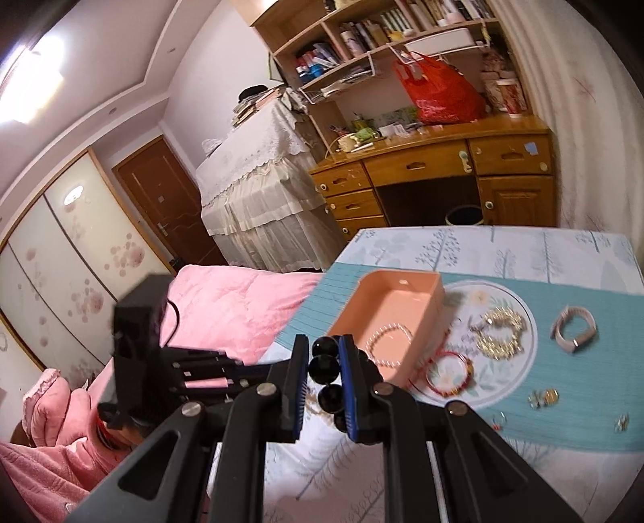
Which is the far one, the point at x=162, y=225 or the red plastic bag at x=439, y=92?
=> the point at x=162, y=225
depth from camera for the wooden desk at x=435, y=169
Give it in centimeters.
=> 85.9 cm
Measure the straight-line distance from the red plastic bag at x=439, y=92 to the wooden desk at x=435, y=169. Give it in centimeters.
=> 33.9 cm
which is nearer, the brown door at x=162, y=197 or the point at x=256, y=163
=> the point at x=256, y=163
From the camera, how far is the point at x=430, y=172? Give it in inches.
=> 34.8 in
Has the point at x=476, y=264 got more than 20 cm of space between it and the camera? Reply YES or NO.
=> YES
